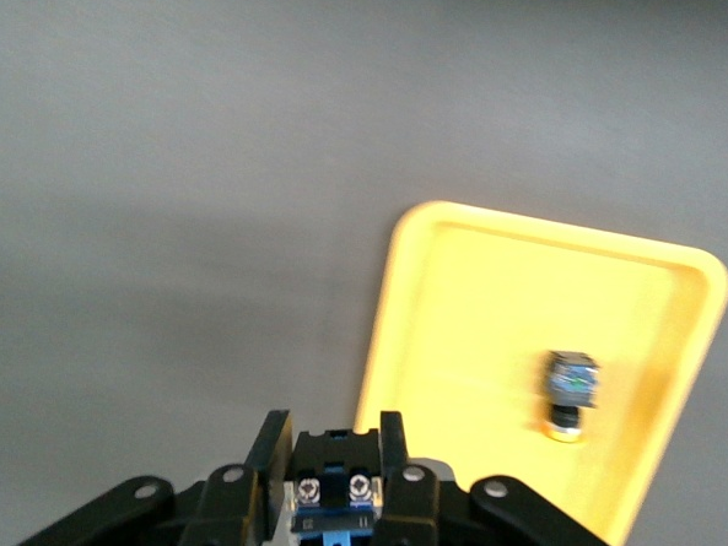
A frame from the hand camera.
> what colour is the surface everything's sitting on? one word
Grey
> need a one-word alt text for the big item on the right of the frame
Tray
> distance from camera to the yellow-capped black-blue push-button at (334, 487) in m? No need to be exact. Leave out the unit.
0.14
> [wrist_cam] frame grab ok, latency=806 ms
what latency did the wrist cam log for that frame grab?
806 ms
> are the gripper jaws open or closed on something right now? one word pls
Open
